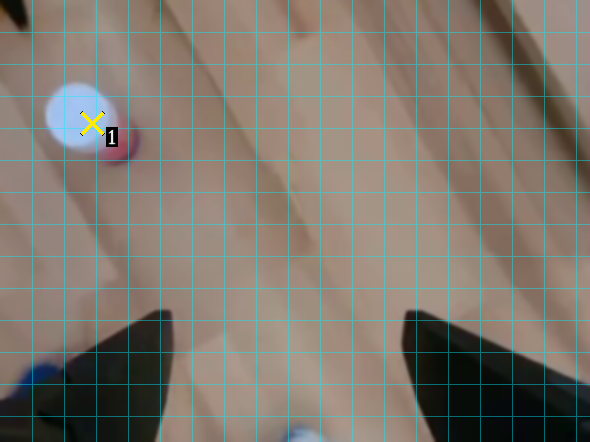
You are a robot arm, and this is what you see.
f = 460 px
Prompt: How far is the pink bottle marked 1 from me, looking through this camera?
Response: ~27.3 cm.

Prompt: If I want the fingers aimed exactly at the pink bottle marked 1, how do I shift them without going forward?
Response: Left by 10.4 cm, up by 3.0 cm.

